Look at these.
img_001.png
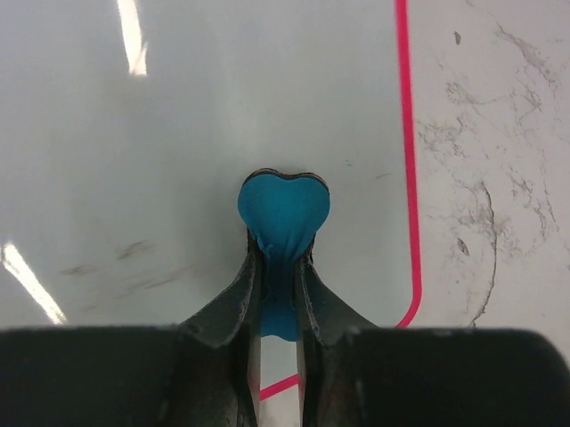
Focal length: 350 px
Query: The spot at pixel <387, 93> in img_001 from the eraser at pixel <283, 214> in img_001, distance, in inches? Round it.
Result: 7 inches
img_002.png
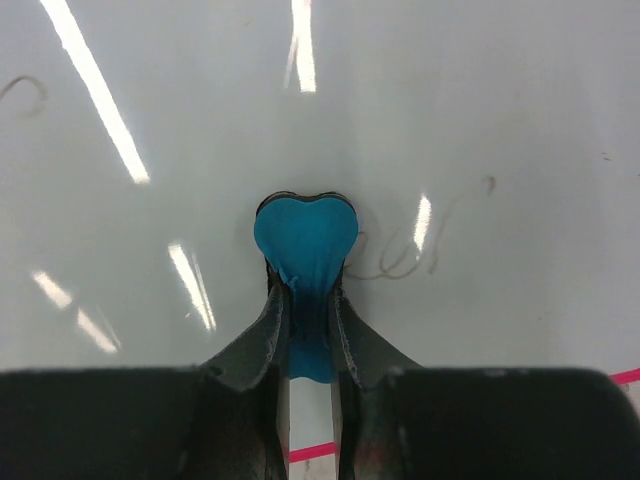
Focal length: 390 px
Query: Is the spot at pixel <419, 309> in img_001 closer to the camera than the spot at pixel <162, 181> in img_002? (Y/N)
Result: N
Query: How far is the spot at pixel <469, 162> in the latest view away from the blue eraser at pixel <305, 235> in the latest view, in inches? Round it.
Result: 3 inches
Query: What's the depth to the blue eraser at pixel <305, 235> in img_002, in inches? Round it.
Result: 5 inches
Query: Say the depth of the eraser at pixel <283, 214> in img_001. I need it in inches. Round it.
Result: 5 inches
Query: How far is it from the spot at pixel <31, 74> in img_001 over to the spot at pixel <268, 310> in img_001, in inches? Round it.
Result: 6 inches
